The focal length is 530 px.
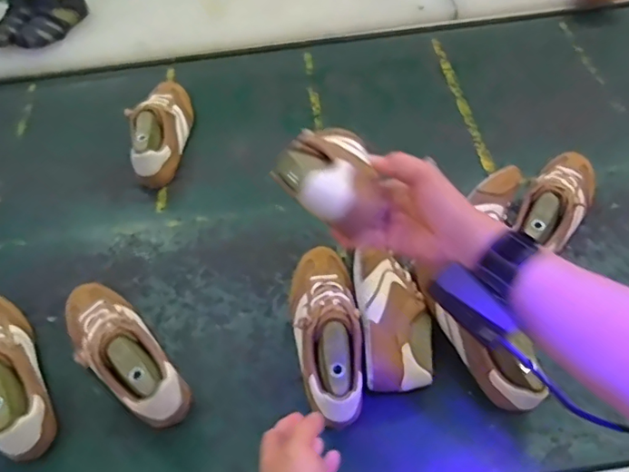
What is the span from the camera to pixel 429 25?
41.34 inches

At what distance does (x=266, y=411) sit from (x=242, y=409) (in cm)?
3.0

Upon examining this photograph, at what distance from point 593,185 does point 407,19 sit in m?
0.537

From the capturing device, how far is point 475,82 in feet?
3.268

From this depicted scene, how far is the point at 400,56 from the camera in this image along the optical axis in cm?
101.9

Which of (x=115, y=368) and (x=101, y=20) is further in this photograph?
(x=101, y=20)

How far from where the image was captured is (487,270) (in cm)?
42.8

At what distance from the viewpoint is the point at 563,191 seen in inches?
28.69

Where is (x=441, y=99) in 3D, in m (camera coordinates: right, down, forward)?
(0.229, -0.245, 0.953)

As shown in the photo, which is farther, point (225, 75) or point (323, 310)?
point (225, 75)

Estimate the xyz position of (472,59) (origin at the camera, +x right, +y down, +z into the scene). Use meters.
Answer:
(0.302, -0.338, 1.013)

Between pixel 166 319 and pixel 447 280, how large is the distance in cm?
44.5

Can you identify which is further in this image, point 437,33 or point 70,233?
point 437,33

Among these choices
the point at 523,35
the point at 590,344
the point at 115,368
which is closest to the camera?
the point at 590,344

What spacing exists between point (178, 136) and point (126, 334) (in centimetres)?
40.0

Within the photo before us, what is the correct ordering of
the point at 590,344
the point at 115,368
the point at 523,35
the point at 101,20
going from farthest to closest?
the point at 101,20
the point at 523,35
the point at 115,368
the point at 590,344

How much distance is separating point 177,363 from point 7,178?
0.499m

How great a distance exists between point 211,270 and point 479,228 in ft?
1.441

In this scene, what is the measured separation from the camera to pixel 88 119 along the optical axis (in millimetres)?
1016

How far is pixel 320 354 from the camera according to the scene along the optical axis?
0.602 m

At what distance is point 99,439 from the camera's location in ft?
2.134

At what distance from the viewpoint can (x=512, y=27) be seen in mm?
1033

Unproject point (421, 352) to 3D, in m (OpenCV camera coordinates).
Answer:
(0.127, 0.138, 0.629)
